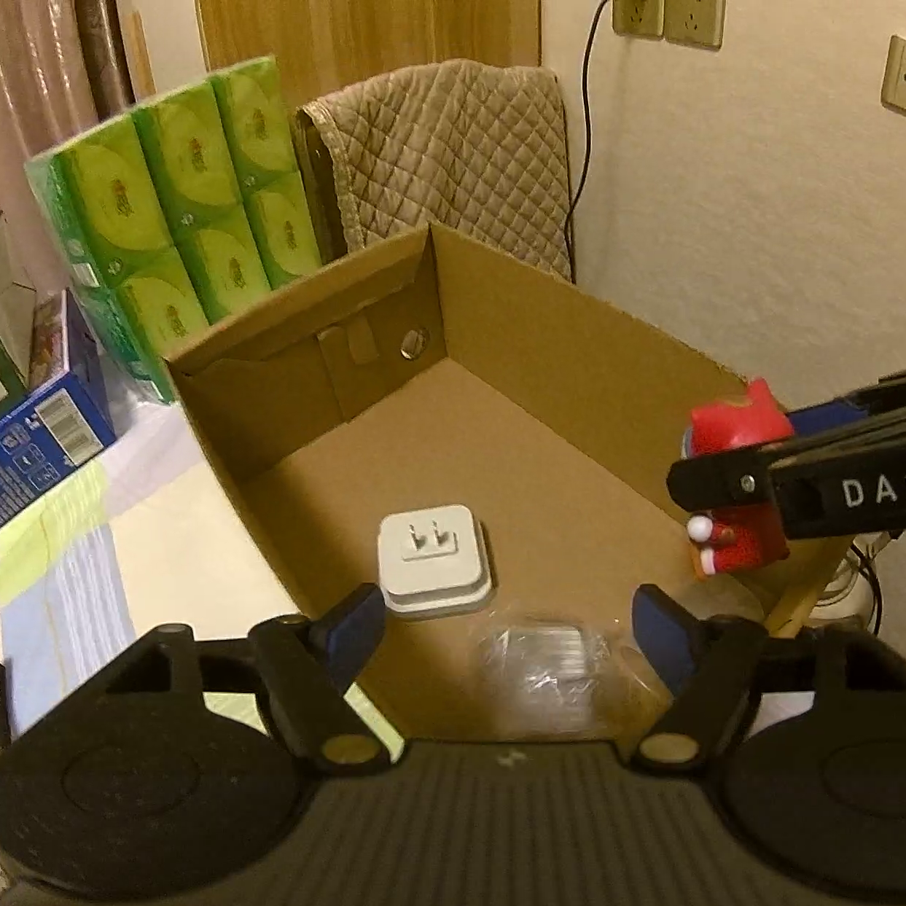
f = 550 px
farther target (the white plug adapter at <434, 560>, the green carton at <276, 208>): The green carton
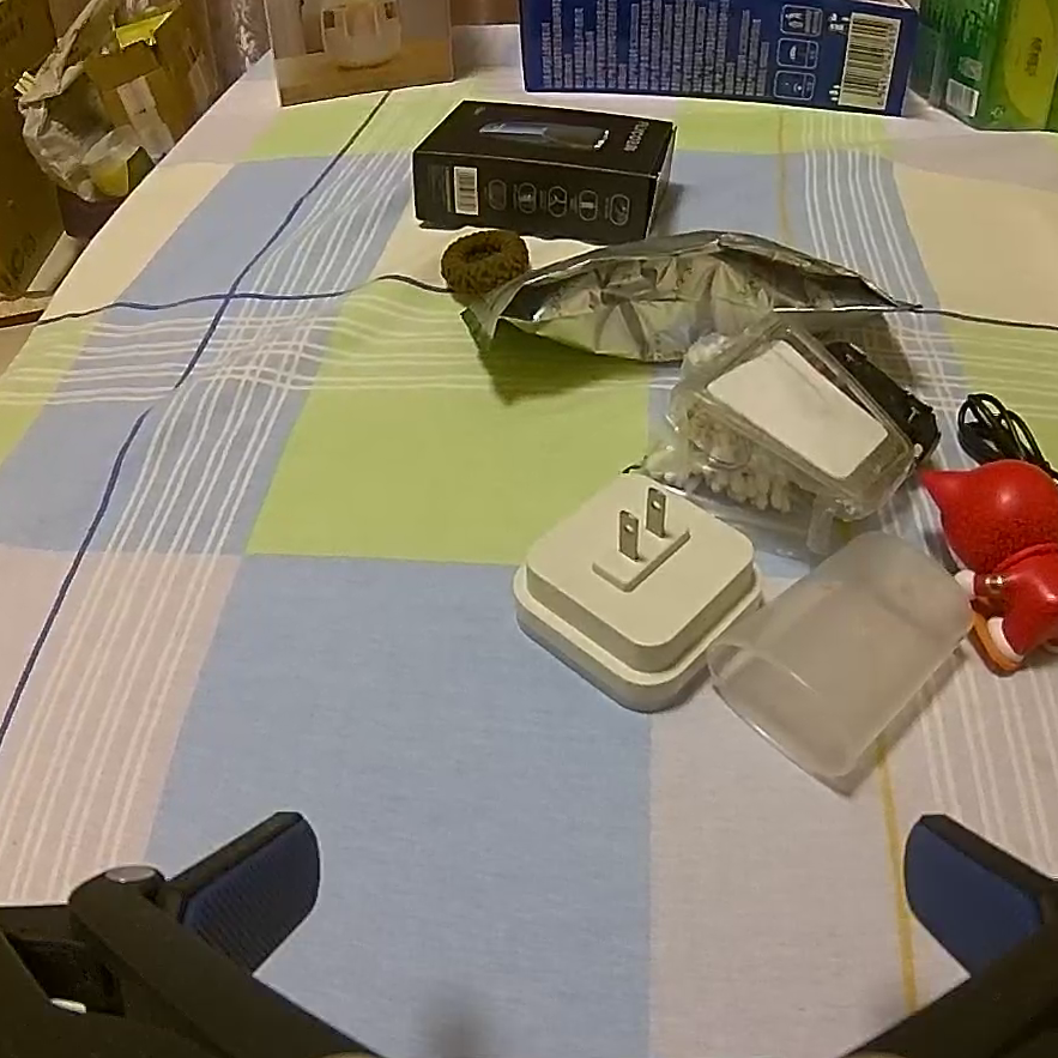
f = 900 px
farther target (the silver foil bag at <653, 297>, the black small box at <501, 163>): The black small box
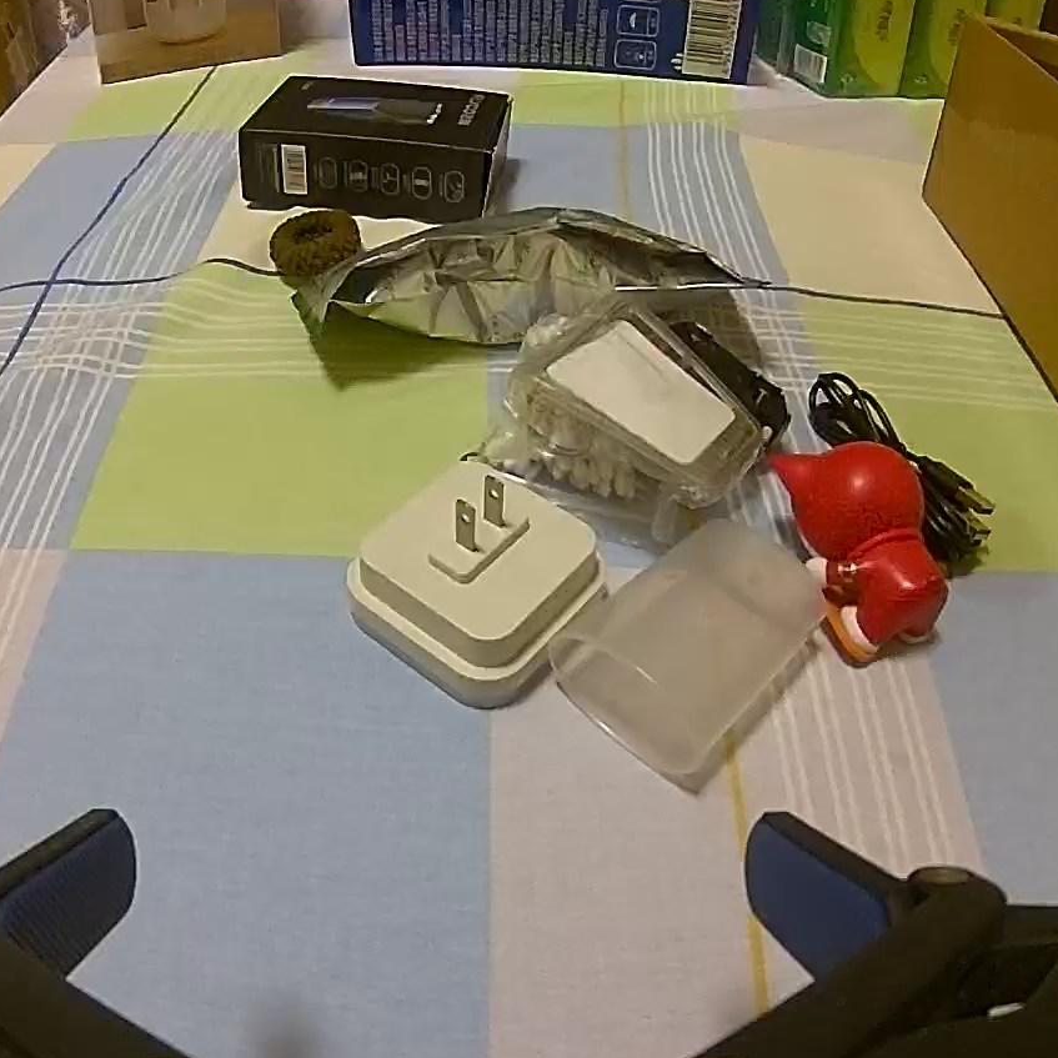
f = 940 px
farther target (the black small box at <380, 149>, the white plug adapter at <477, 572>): The black small box
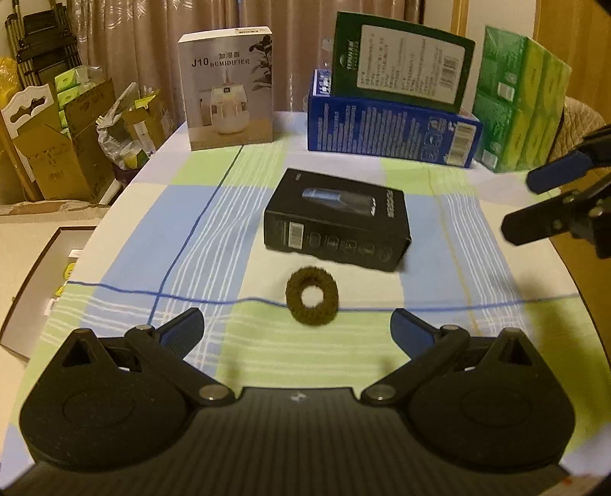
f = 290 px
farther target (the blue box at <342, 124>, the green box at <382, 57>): The blue box
